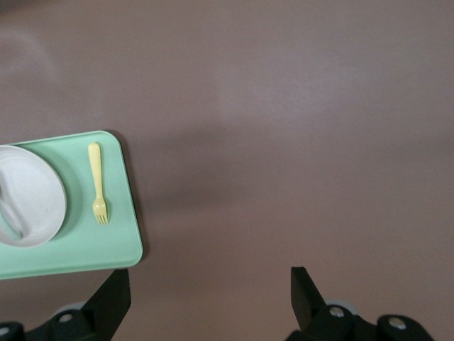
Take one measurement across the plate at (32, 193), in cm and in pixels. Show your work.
Physical size ≈ 18.4 cm
Opposite edges: (33, 153), (33, 246)
Size in the image = 246 - 153 = 93 px
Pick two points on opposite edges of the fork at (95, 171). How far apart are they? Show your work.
Physical size ≈ 15.5 cm
Opposite edges: (92, 143), (101, 223)
Size in the image = √((101 - 92)² + (223 - 143)²) = 81 px
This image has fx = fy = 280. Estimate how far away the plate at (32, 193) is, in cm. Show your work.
Distance from the camera = focal length · physical size / size in the image = 280 · 18.4 / 93 = 55.4 cm
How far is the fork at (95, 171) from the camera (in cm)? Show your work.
Distance from the camera = focal length · physical size / size in the image = 280 · 15.5 / 81 = 53.6 cm
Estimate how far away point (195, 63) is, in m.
0.461
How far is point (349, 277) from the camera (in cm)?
51.9
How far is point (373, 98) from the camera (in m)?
0.453
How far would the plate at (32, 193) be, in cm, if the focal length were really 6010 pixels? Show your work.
Distance from the camera = focal length · physical size / size in the image = 6010 · 18.4 / 93 = 1189.1 cm
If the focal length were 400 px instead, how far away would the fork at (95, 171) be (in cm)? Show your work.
Distance from the camera = focal length · physical size / size in the image = 400 · 15.5 / 81 = 76.5 cm
